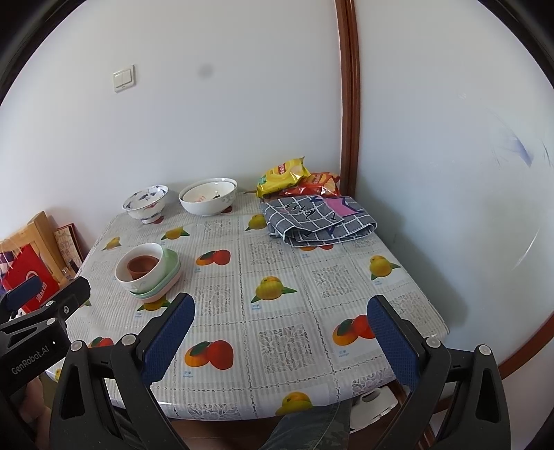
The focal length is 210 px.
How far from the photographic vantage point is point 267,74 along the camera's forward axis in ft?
1.872

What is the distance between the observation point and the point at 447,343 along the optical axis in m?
0.390

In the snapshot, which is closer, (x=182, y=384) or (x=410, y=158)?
(x=182, y=384)

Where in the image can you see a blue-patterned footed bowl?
[145, 203]

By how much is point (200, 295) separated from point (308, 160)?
627 millimetres

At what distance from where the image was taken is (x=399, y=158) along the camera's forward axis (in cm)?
53.1

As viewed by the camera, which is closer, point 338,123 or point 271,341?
point 271,341

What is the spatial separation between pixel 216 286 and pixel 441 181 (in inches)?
22.32

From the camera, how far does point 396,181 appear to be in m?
0.569

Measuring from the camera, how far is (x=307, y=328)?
331mm

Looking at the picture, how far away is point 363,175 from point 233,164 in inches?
19.08

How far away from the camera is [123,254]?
0.492m

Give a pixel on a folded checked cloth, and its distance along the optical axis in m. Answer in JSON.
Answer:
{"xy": [319, 222], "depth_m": 0.536}

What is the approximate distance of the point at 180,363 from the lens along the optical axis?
27.2 cm

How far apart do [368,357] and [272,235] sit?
0.355 meters

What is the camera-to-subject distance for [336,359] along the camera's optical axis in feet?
0.923

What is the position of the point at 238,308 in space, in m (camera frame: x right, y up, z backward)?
(-0.077, -0.130, -0.366)

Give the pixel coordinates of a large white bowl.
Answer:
[208,199]

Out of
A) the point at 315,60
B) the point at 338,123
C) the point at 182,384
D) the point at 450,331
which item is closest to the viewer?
the point at 182,384

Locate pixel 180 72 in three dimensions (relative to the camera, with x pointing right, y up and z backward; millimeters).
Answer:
(-336, 546, -494)
